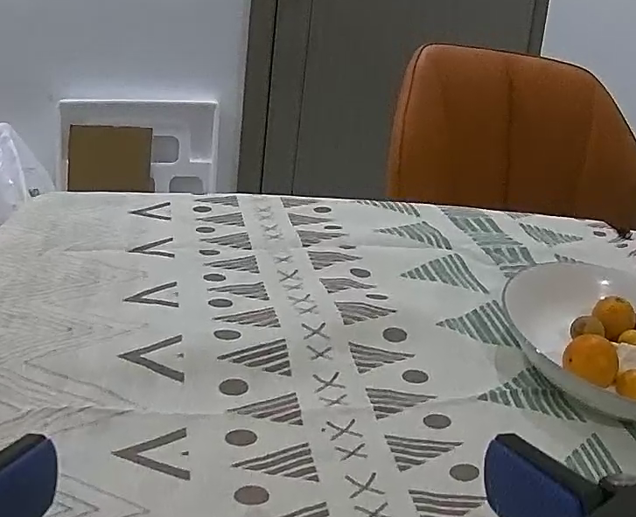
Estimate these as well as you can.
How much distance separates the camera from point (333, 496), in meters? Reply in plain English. Relative to the camera, point (333, 496) sits at a depth of 0.338 meters.
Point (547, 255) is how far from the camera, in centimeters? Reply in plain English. In camera coordinates, point (547, 255) has a depth of 64.8 centimeters.
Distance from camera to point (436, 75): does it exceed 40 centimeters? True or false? True
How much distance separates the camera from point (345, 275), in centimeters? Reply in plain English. Seen from the camera, point (345, 275) lies at a depth of 56.1 centimeters.
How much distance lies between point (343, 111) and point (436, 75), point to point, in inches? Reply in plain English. distance from point (343, 111) to point (436, 75) is roughly 39.3 inches
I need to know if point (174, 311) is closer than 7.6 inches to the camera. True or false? False
